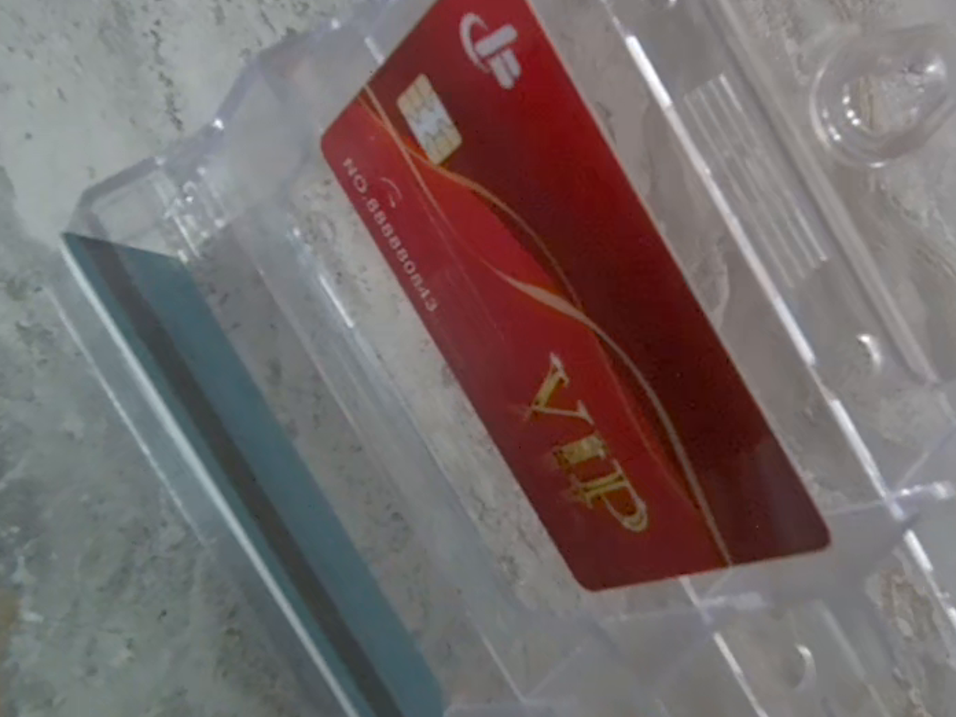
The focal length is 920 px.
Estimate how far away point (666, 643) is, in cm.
19.4
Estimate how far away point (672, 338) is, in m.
0.12
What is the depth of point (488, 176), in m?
0.13
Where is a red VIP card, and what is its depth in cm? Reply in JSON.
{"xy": [474, 165], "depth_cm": 13.1}
